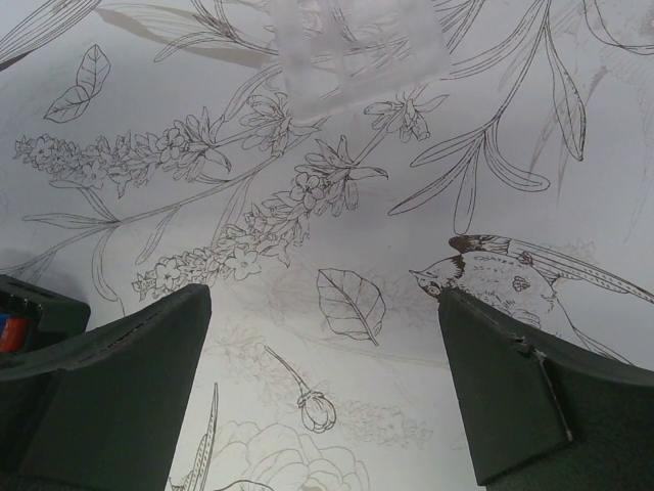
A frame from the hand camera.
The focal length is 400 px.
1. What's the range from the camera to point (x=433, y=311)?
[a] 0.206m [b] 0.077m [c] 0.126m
[a]
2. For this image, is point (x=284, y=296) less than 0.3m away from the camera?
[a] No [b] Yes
[b]
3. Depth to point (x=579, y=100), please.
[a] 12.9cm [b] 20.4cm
[b]
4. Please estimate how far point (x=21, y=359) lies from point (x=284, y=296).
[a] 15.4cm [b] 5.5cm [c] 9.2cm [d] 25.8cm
[a]
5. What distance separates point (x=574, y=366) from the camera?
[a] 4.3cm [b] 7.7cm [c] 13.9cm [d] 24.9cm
[b]
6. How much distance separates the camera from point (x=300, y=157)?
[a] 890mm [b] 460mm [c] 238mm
[c]
